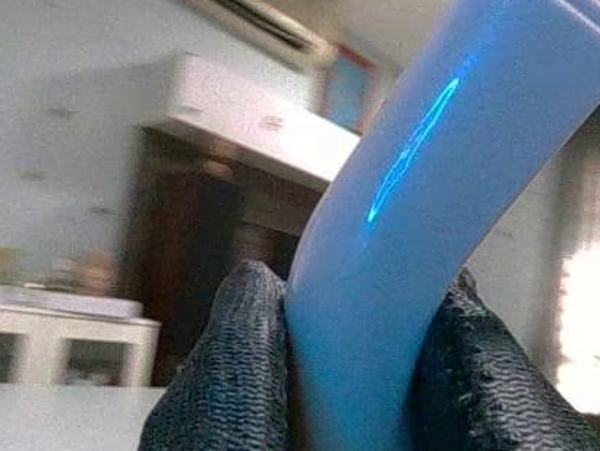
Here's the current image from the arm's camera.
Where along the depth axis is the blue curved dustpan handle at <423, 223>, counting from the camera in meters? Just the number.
0.075

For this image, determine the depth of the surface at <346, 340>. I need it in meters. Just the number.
0.077

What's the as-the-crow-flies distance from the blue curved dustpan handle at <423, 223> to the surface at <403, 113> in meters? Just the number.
0.016

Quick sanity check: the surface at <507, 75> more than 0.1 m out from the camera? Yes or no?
no

